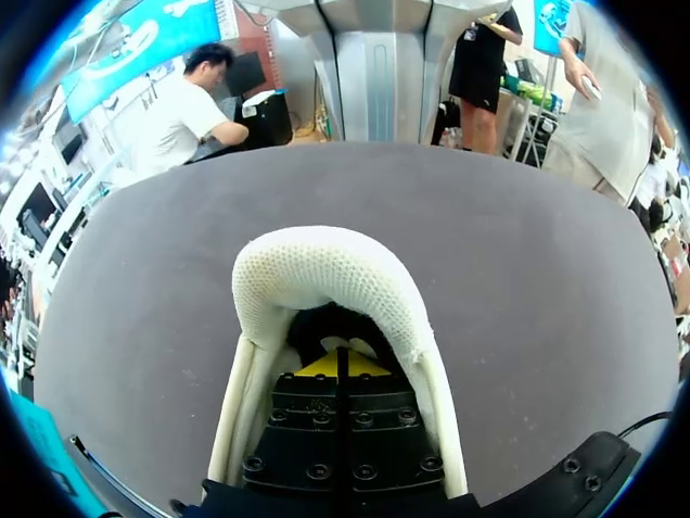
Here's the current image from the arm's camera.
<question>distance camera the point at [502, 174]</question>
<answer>10.2 inches, roughly.</answer>
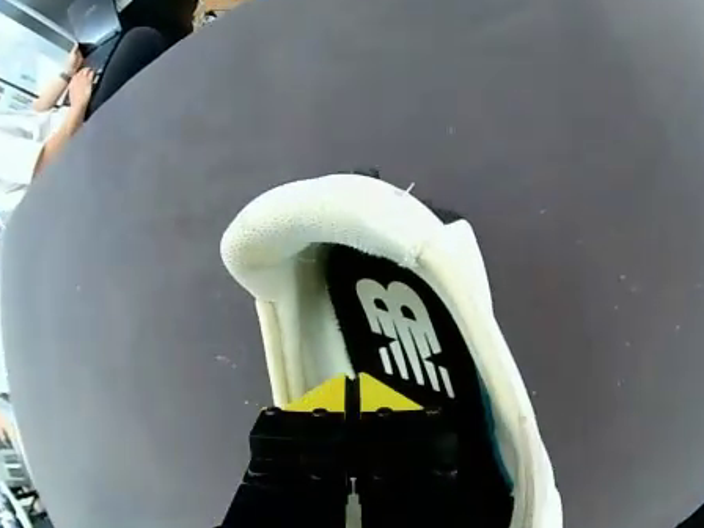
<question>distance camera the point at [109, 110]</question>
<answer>12.4 inches, roughly.</answer>
